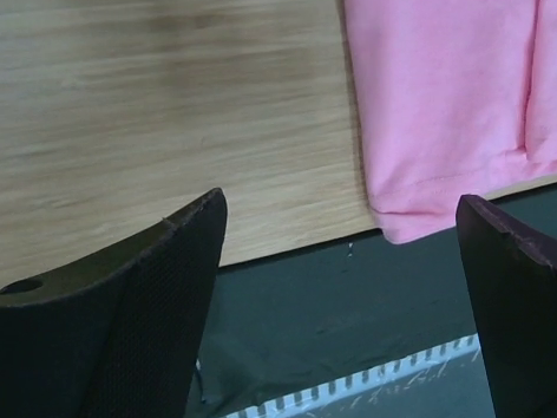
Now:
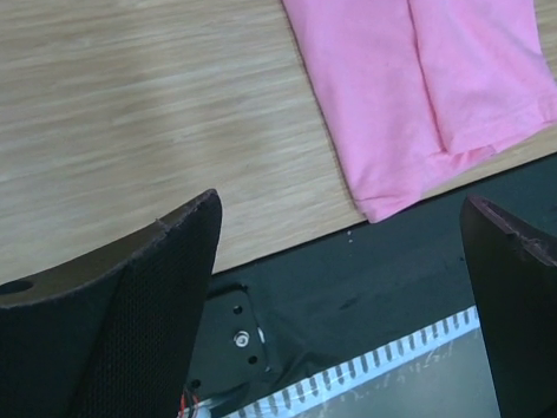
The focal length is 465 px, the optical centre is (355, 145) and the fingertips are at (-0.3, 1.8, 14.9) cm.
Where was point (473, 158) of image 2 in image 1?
out of view
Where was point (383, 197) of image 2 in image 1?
[417, 214]
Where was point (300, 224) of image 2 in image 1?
[279, 229]
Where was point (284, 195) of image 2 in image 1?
[262, 188]
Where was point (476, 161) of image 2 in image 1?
out of view
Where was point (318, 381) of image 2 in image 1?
[268, 408]
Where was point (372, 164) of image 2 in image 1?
[412, 160]
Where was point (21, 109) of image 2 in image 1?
out of view
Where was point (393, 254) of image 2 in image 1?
[404, 273]
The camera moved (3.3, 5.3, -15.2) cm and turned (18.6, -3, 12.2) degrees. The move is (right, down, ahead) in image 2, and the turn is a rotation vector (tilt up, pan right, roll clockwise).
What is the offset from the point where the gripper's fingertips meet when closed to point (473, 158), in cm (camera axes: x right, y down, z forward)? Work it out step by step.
Match in image 1: out of view, so can't triangulate
Depth by eye ≈ 37.8 cm
Right of the camera = (x - centre x) * depth / focal length = (473 - 355) * 37.8 / 465 = 9.6 cm
Down from the camera = (y - centre y) * depth / focal length = (158 - 145) * 37.8 / 465 = 1.1 cm
Offset = (right, down, depth) - fingertips = (9.6, 1.1, 37.8) - (-0.3, 1.8, 14.9) = (9.9, -0.7, 22.9) cm
Is that point where the fingertips would close? no
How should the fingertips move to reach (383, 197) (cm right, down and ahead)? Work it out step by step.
Match in image 1: (417, 214)
Lens distortion: small
Corrected for the turn = (417, 214) rotated by (-18.6, 3, -12.2) degrees = (482, 363)
Shift in y = 363 - 197 = 166 px
Pixels from centre = 363 - 145 = 218 px
Depth = (focal length * move down - pixels from centre * move ahead) / shift = (465 * 5.3 - 218 * (-15.2)) / 166 = (2464.5 - (-3313.6)) / 166 = 5778.1 / 166 = 34.8 cm
Right of the camera = (x - centre x) * depth / focal length = (383 - 355) * 34.8 / 465 = 2.1 cm
Down from the camera = (y - centre y) * depth / focal length = (197 - 145) * 34.8 / 465 = 3.9 cm
Offset = (right, down, depth) - fingertips = (2.1, 3.9, 34.8) - (-0.3, 1.8, 14.9) = (2.4, 2.1, 19.9) cm
Is that point where the fingertips would close? no
